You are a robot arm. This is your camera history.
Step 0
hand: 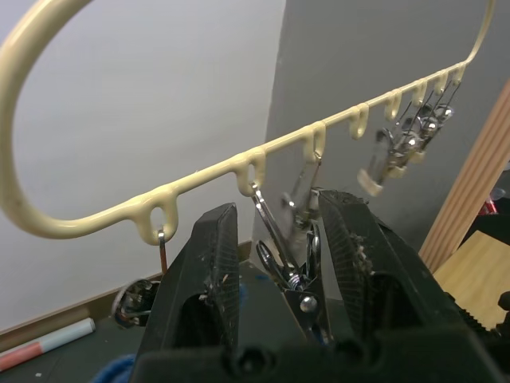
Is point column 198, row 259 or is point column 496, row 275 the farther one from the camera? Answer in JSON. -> {"estimate": "point column 496, row 275"}
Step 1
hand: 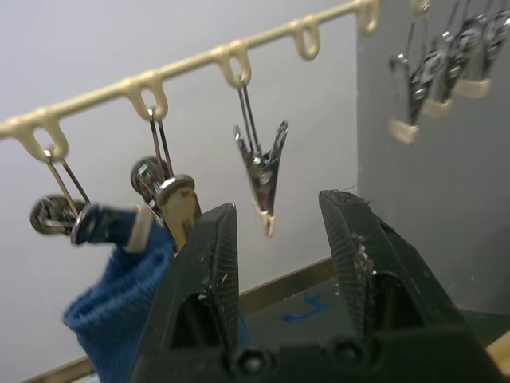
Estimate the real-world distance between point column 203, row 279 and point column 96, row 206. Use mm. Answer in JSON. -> {"estimate_mm": 169}
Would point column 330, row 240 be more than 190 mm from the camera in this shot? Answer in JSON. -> {"estimate": false}
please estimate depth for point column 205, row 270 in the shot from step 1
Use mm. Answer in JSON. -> {"estimate_mm": 70}
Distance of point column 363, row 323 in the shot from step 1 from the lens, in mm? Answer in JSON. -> {"estimate_mm": 68}
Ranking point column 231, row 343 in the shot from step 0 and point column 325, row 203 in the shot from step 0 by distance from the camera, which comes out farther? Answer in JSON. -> {"estimate": "point column 325, row 203 in the shot from step 0"}
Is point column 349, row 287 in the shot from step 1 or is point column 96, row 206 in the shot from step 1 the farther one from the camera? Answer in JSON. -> {"estimate": "point column 96, row 206 in the shot from step 1"}
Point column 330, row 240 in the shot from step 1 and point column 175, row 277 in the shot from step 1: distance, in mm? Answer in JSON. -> {"estimate_mm": 46}
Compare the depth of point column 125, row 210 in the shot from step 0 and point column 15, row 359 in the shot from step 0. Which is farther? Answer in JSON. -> {"estimate": "point column 15, row 359 in the shot from step 0"}
